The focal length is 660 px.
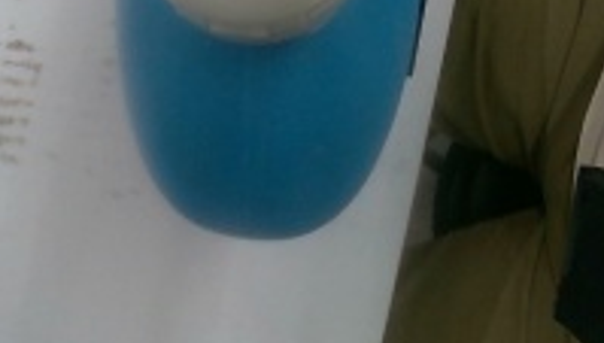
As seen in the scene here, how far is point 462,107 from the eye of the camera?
555 mm

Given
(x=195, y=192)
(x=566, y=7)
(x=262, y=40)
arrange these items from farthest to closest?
1. (x=566, y=7)
2. (x=195, y=192)
3. (x=262, y=40)

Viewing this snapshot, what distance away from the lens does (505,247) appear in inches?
21.52

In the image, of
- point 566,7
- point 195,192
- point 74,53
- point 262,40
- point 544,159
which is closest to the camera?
point 262,40

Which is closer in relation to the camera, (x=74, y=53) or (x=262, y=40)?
(x=262, y=40)

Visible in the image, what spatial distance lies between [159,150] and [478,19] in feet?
1.462

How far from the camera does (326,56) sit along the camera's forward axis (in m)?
0.107

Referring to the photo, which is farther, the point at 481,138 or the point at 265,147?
the point at 481,138

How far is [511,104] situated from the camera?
531mm

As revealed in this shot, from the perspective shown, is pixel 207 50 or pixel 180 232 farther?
pixel 180 232

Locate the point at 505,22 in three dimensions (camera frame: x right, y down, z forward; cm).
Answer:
(14.7, -11.1, 51.1)

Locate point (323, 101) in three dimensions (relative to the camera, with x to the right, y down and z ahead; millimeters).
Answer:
(3, -12, 111)

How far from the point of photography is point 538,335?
1.663ft

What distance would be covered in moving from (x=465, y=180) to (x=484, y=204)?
0.026m

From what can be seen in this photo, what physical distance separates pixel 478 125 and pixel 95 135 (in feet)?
1.047

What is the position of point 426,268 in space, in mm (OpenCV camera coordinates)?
(100, 80, 572)

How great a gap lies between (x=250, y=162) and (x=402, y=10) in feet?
0.123

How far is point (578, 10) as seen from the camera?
19.66 inches

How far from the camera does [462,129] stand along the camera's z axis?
572 millimetres

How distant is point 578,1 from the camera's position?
1.638ft

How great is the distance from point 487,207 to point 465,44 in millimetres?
154

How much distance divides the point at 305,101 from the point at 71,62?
0.299 metres

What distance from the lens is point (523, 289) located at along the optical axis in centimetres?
51.9
